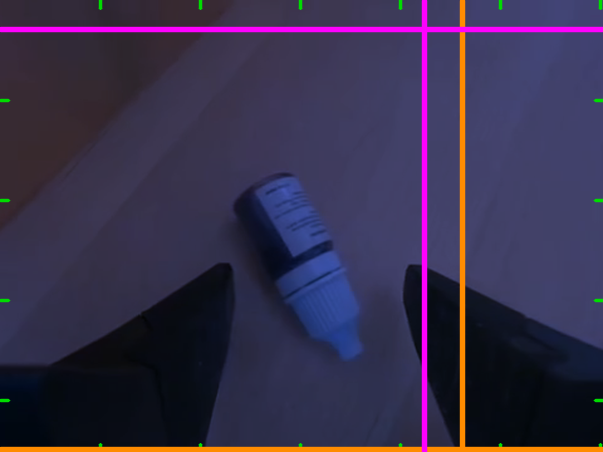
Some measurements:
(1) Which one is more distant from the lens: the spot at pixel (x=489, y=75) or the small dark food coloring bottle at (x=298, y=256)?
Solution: spot at pixel (x=489, y=75)
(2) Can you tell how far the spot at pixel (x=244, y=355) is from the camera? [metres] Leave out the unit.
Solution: 0.104
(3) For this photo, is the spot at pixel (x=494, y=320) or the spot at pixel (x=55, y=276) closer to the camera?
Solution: spot at pixel (x=494, y=320)
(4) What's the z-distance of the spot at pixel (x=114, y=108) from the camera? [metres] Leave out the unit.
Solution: 0.114
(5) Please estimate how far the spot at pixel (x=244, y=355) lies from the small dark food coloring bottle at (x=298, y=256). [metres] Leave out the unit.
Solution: 0.030
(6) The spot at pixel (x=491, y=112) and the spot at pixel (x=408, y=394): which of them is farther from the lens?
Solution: spot at pixel (x=491, y=112)
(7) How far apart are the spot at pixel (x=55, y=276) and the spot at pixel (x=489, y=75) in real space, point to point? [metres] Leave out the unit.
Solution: 0.157
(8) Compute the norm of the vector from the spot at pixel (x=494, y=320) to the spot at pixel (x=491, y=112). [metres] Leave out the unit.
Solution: 0.096
